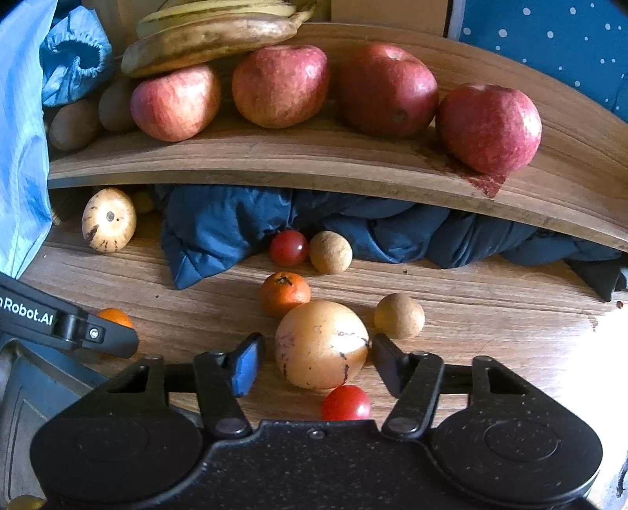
<question>Compute the norm of the vector from pixel 109,152 to the round yellow melon seen at 322,343. (in mm)</question>
<answer>224 mm.</answer>
<question>ok so pixel 142,208 and the raised wooden shelf seen at 314,164, which one is further away from the camera in this shot</question>
<answer>Pixel 142,208.</answer>
<question>Which is farther away in this picture, the dark blue padded jacket seen at 219,232 or the cherry tomato seen at 346,401?</question>
<answer>The dark blue padded jacket.</answer>
